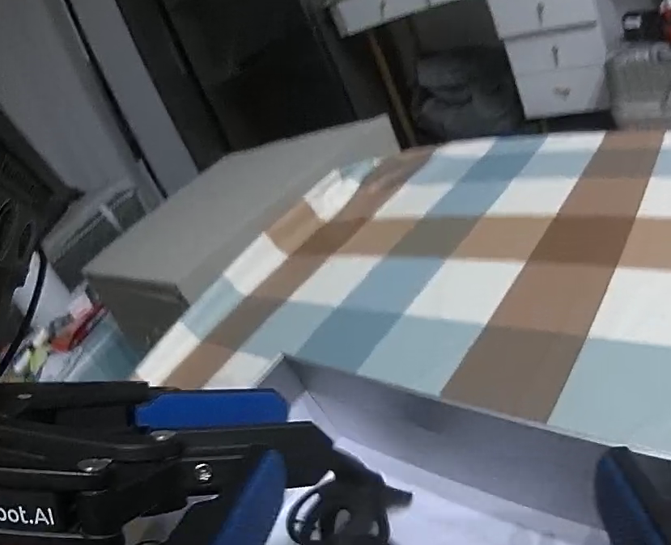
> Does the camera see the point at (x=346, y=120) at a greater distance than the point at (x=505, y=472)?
Yes.
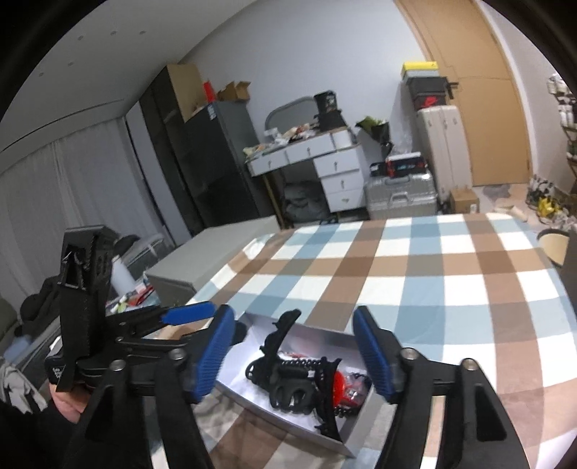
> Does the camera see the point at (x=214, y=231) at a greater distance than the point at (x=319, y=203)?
No.
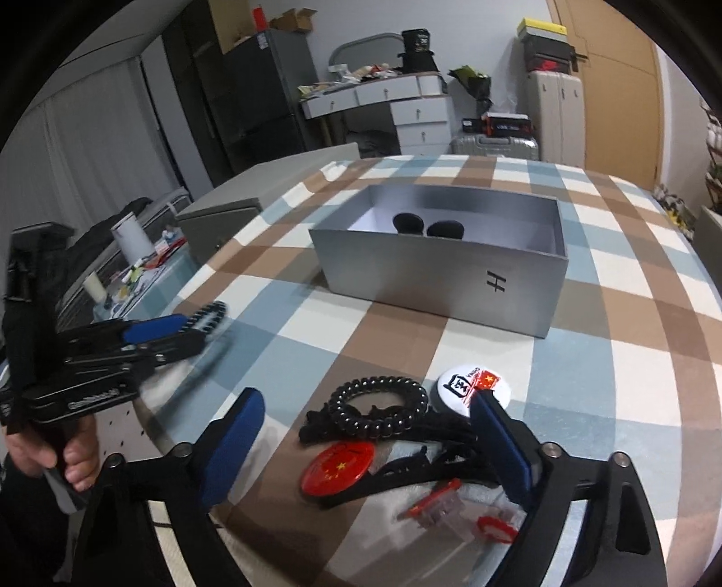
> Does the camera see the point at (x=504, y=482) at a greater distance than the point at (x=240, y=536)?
No.
